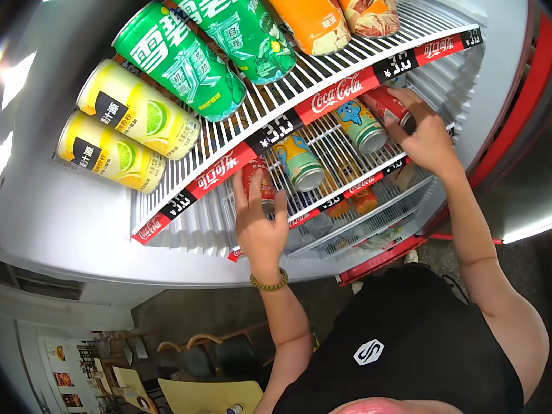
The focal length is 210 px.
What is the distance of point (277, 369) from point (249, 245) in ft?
0.795

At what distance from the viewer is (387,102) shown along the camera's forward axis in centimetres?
27.5

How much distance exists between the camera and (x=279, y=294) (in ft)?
1.219

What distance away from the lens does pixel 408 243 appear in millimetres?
1037

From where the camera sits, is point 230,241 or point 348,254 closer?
point 230,241

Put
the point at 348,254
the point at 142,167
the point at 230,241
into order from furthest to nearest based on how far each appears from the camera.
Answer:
the point at 348,254, the point at 230,241, the point at 142,167

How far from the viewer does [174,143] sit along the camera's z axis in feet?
0.648

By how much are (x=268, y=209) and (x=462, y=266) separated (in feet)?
1.315

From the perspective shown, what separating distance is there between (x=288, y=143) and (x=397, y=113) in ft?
0.622

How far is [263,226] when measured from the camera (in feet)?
1.103

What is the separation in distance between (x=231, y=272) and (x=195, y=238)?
102mm

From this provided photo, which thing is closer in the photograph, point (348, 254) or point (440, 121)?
point (440, 121)

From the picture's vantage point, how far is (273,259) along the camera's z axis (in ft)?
1.116

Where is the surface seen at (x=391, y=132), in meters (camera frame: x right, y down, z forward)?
(0.175, -0.115, 0.274)

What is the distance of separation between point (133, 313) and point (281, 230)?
356.7cm

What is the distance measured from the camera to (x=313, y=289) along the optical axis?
1503mm

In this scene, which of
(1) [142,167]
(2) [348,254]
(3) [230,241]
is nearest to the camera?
(1) [142,167]

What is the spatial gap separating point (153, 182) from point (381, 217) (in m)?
0.986

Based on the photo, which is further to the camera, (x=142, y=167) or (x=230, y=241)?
(x=230, y=241)

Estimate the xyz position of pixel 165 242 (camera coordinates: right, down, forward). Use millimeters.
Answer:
(-165, 53, 283)

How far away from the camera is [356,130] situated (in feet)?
0.990

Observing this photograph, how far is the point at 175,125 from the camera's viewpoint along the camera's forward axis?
0.188 meters

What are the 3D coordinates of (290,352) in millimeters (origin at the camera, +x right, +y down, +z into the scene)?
(25, 282, 341)
